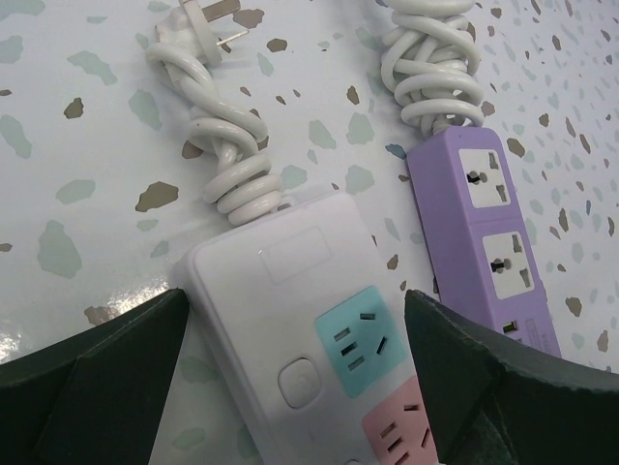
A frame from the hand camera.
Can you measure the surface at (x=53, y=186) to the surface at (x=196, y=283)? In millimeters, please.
~71 mm

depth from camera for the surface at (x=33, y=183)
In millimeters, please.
Maybe 140 mm.

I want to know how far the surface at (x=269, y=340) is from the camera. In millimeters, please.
Close to 133 mm.

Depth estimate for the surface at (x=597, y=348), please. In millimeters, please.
The depth is 277 mm.

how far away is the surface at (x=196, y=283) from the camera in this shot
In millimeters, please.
Somewhere near 128 mm.

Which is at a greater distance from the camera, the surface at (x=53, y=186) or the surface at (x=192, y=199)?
It's the surface at (x=192, y=199).

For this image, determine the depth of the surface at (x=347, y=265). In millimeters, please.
155 mm, roughly.

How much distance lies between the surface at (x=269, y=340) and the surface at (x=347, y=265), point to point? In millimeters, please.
Approximately 44 mm.

